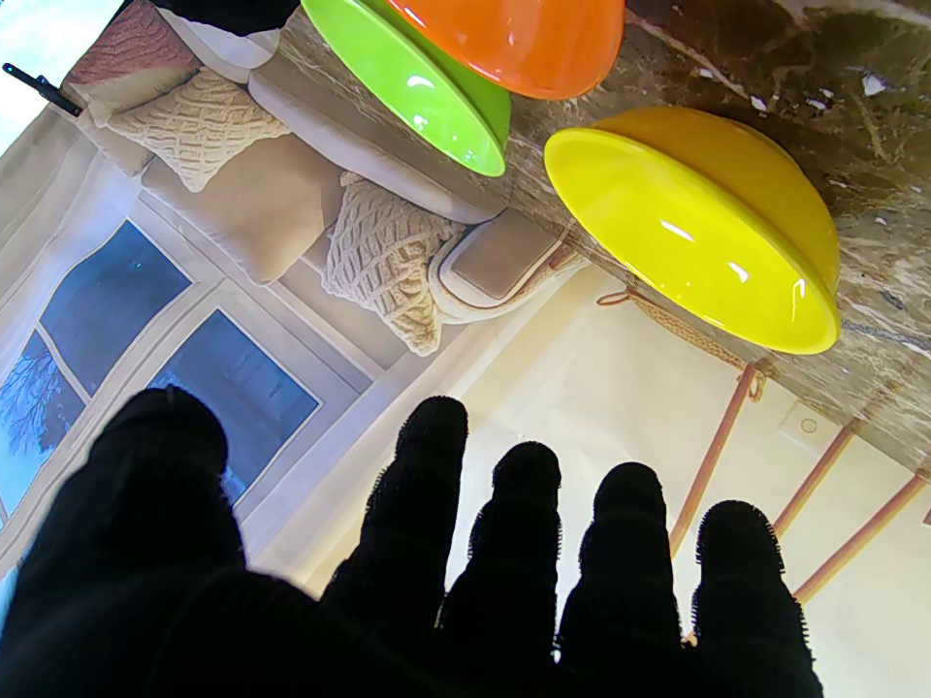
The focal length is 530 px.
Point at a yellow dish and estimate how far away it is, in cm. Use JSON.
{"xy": [752, 265], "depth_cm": 25.4}
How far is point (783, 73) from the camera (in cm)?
17.6
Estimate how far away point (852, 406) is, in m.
0.421
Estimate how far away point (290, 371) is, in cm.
63.0
